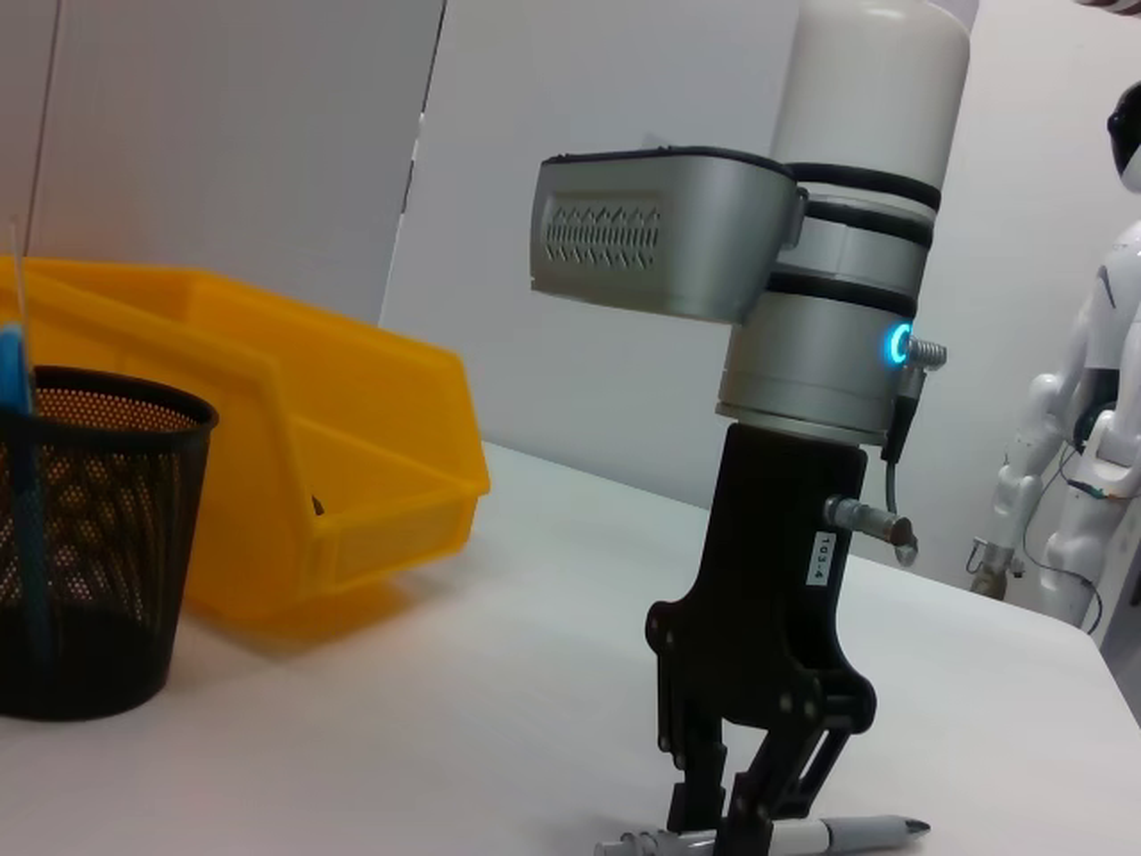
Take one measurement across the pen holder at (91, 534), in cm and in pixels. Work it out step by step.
Actual span ≈ 12.8 cm
Edge pixels: (108, 373), (108, 716)
Apparent span = 716 - 373 = 343 px
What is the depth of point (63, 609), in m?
0.366
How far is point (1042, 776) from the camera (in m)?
0.516
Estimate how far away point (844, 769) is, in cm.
47.3
